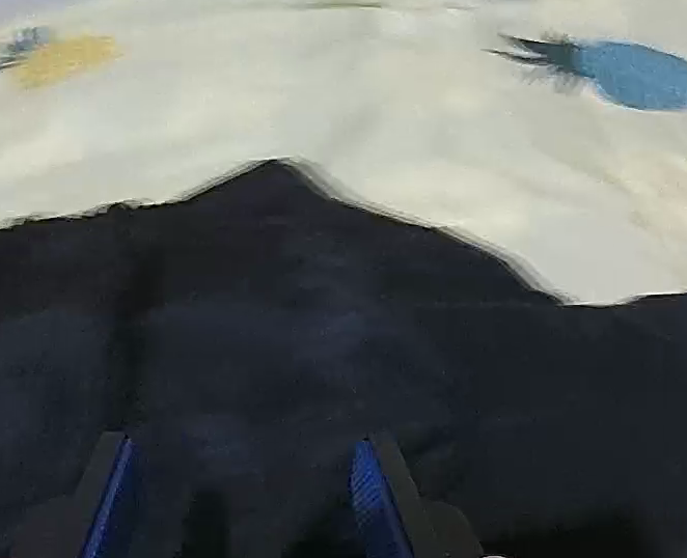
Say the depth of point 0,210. 41.9 centimetres
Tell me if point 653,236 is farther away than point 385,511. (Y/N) Y
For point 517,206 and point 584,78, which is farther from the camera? point 584,78
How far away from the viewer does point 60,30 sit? 61.9 centimetres
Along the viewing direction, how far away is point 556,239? 32.7 centimetres
